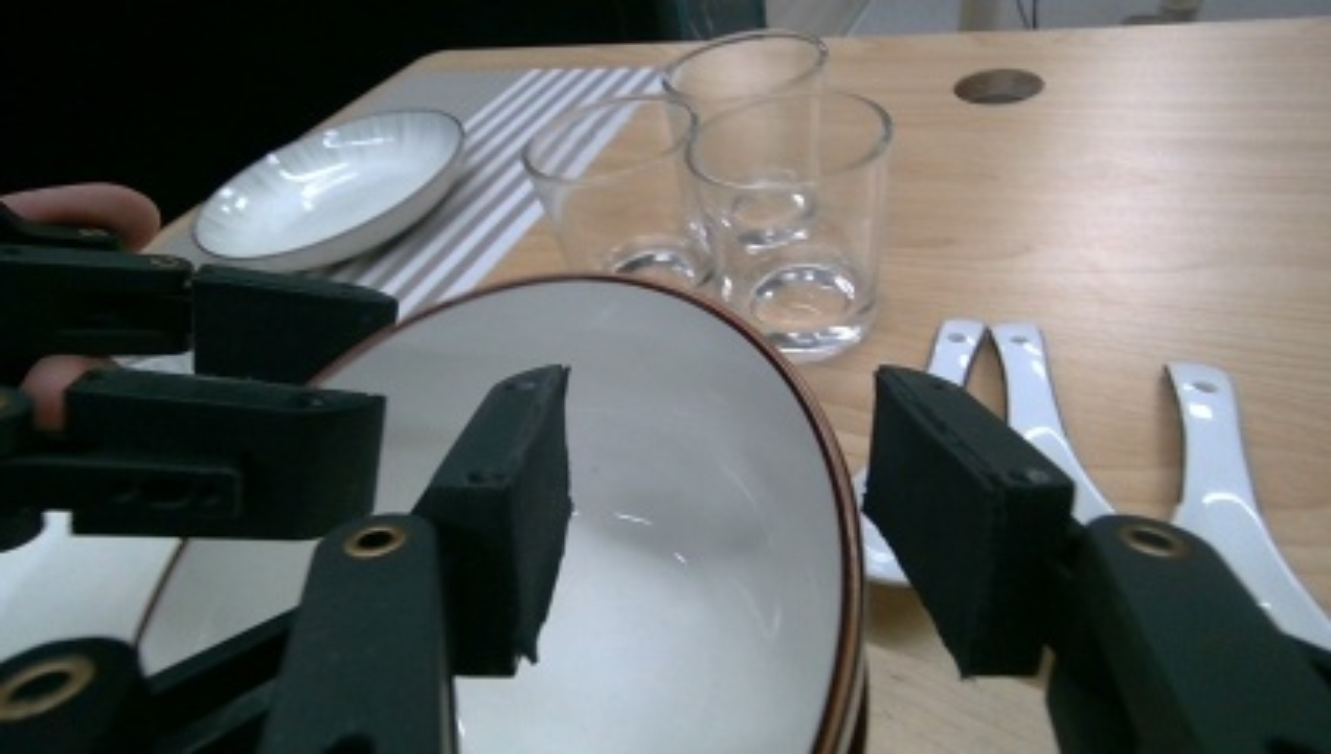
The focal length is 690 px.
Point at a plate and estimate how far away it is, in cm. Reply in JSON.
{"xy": [334, 193], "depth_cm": 49.3}
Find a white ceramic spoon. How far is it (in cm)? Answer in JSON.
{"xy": [959, 337], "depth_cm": 26.0}
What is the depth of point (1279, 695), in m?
0.047
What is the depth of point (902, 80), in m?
0.443
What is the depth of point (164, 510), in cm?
9.4
